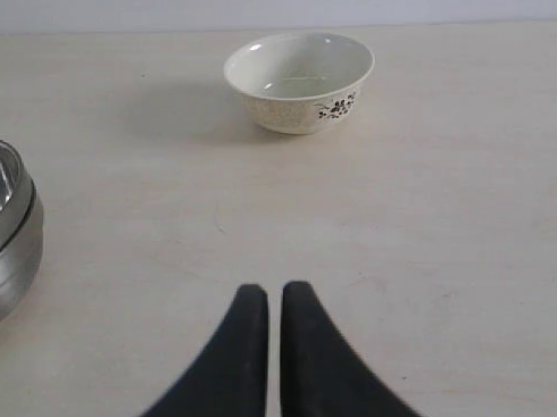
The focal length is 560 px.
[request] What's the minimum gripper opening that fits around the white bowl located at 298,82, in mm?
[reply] 113 mm
